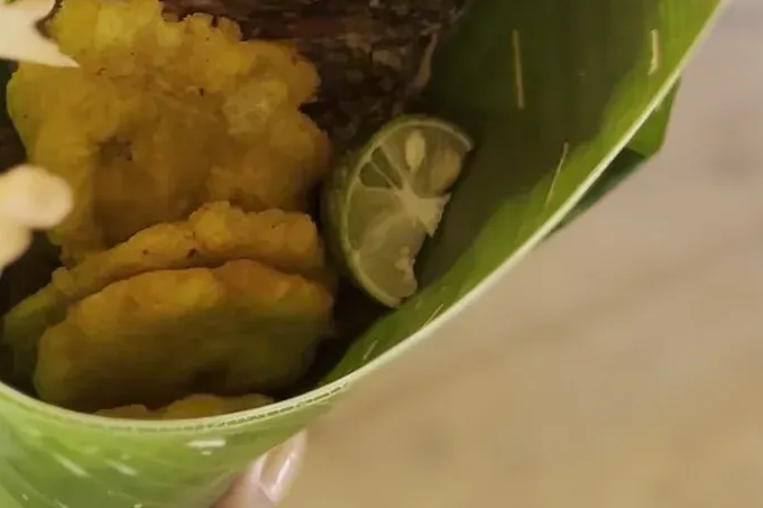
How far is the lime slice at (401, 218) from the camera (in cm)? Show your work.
Endpoints: (440, 118), (368, 299)
Physical size ≈ 4.7 cm
Apparent size = √((440 - 368)² + (299 - 118)²) = 195 px
Focal length ≈ 1560 px
Depth = focal length × physical size / apparent size = 1560 × 4.7 / 195 = 37.6 cm
